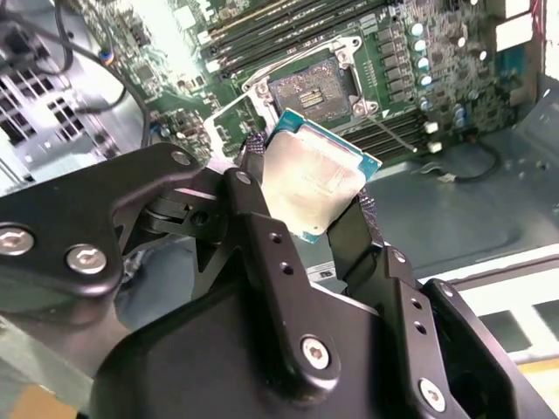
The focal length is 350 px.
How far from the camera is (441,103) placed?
0.970ft

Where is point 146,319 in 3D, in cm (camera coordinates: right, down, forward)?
(-11.6, 9.8, 30.3)

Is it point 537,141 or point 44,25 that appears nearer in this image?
point 537,141

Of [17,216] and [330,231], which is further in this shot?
[330,231]

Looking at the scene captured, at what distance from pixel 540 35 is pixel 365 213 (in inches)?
8.24

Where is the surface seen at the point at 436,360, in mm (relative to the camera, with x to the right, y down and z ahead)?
(35, 34, 77)

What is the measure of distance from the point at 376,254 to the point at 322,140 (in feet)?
0.158

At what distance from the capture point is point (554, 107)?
230mm

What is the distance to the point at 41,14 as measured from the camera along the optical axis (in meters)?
0.259

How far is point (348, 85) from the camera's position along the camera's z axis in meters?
0.287

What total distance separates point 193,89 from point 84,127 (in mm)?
116

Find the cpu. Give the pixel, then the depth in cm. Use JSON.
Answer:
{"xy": [325, 173], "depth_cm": 14.0}

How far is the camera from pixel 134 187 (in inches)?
3.27

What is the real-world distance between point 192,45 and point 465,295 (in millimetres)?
268

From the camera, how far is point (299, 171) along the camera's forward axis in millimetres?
141

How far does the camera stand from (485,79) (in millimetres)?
283

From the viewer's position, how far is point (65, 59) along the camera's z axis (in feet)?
0.887

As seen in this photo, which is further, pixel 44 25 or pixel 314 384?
pixel 44 25
